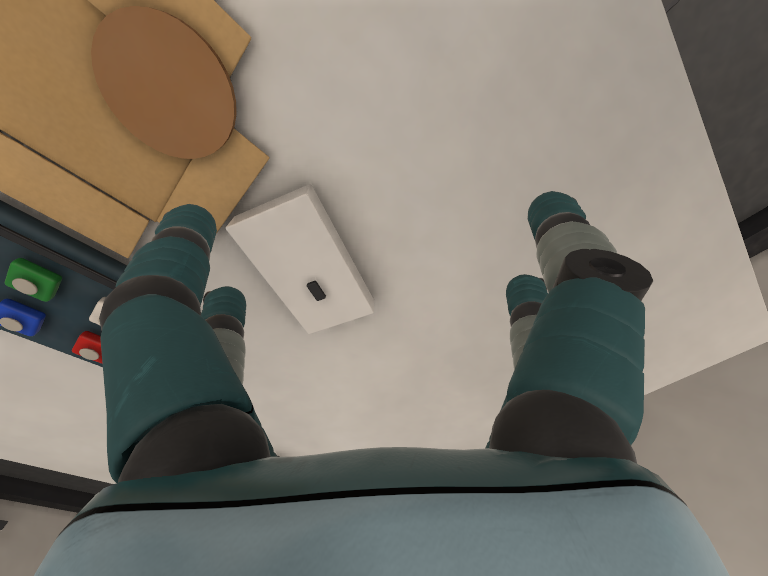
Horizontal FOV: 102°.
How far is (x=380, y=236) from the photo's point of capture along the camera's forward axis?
34.3 centimetres

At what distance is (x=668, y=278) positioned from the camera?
0.40 metres

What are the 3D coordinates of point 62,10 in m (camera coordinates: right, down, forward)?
(-0.227, -0.196, 0.219)

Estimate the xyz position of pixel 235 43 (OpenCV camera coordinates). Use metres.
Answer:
(-0.111, -0.182, 0.232)

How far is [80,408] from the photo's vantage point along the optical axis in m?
0.51

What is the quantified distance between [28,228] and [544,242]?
1.452 feet

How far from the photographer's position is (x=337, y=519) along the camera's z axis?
30 mm

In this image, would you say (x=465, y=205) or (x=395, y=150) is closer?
(x=395, y=150)

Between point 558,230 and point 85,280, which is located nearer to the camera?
point 558,230

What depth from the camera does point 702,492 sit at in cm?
100.9

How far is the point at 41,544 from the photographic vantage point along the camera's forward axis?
2.21 m

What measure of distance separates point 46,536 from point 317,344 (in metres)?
3.42

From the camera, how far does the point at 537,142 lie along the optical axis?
29.1 cm

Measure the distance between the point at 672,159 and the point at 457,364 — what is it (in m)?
0.35

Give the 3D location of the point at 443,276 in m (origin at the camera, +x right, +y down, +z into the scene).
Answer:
(0.073, -0.014, 0.380)

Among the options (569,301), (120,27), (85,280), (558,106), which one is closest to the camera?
(569,301)

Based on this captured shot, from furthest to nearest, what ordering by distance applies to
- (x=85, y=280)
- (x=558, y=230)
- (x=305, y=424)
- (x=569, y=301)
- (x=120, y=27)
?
(x=305, y=424) > (x=85, y=280) > (x=120, y=27) > (x=558, y=230) > (x=569, y=301)

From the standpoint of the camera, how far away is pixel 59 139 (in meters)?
0.27

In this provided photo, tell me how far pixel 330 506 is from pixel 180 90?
1.035 feet

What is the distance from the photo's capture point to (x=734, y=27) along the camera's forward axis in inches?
33.76

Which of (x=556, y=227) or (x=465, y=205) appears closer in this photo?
(x=556, y=227)

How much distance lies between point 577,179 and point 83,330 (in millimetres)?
585

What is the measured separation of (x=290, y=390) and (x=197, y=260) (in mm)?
462
